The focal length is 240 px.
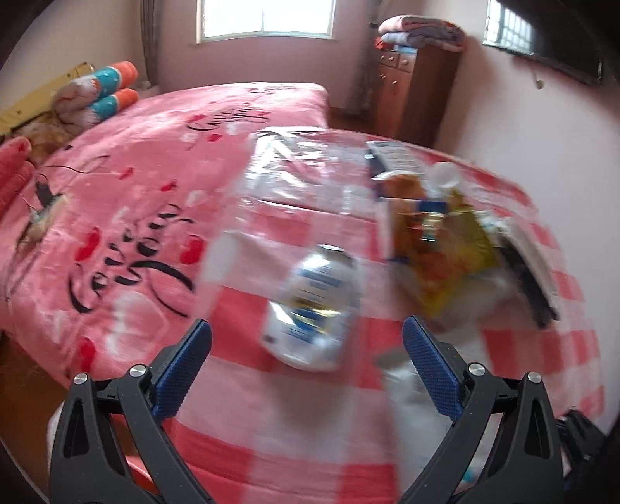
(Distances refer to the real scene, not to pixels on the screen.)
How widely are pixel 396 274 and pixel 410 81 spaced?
1.508 metres

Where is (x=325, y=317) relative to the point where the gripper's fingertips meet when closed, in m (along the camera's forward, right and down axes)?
(0.019, 0.013, 0.007)

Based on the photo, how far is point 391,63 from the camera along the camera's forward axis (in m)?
1.299

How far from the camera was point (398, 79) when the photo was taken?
4.045ft

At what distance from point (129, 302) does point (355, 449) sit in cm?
31.8

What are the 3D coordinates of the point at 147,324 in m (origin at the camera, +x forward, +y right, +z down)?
(0.242, -0.201, 0.090)

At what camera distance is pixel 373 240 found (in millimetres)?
226

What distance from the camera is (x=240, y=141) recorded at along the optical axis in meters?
0.560

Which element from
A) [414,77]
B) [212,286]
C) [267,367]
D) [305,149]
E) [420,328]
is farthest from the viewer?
[414,77]

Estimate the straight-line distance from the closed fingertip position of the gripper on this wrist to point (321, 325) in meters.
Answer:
0.023

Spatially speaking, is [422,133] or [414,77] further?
[422,133]

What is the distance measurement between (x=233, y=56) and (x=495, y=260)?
273.6cm

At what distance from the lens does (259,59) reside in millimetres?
1800

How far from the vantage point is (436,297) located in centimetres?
15.4

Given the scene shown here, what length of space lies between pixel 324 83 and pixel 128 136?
2075mm

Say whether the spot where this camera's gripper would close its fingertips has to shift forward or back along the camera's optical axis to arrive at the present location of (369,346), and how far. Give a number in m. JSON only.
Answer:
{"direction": "forward", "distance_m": 0.029}

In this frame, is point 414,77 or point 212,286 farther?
point 414,77

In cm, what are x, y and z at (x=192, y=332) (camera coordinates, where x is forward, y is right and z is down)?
(9.4, -5.1, 3.5)

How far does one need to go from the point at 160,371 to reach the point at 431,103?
1.744 m

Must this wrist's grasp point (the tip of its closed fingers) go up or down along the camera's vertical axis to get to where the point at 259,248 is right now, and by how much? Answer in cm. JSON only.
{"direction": "up", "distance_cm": 3.9}

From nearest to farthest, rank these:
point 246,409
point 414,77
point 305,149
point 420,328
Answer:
point 420,328
point 246,409
point 305,149
point 414,77

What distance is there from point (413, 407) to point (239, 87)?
1.604 meters

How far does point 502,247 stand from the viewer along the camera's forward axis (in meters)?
0.178

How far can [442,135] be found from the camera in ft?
4.175

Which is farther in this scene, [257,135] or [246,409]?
[257,135]

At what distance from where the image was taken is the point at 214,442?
0.352 ft

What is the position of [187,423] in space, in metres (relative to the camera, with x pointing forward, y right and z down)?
(0.112, -0.078, 0.112)
